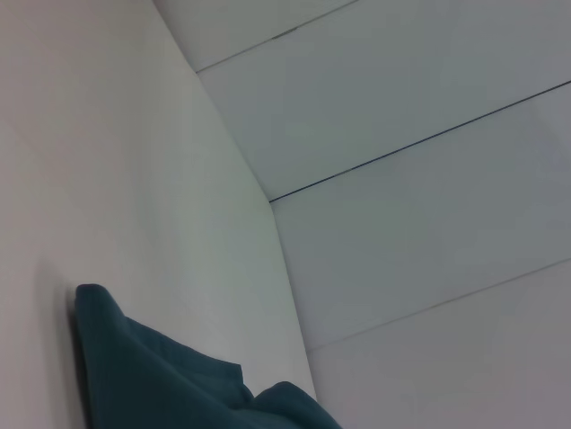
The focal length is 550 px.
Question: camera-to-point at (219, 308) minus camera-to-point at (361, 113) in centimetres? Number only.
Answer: -49.7

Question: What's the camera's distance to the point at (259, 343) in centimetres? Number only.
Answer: 72.4

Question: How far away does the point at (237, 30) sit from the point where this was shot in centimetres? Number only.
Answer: 92.9

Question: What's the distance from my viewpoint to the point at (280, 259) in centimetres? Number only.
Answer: 112.9

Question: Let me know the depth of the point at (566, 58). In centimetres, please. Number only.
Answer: 110.3

